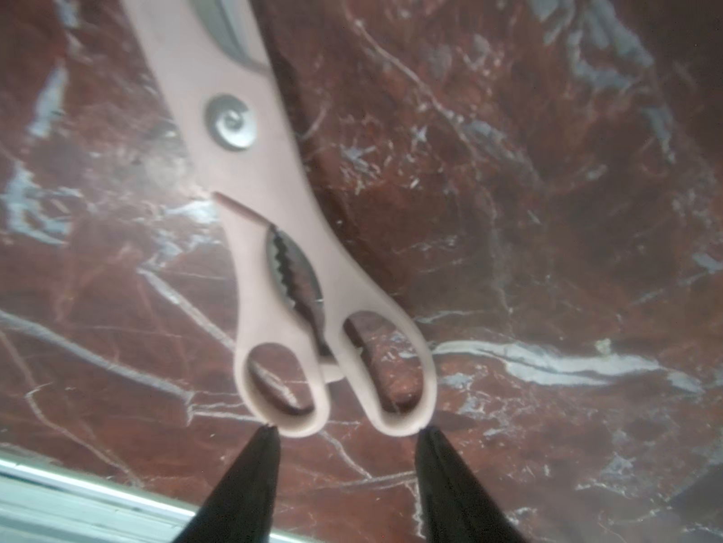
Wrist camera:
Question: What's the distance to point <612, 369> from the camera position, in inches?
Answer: The depth is 5.1 inches.

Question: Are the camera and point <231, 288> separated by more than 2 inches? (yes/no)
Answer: Yes.

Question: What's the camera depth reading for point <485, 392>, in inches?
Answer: Around 5.2 inches.

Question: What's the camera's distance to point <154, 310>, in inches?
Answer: Approximately 4.2 inches.

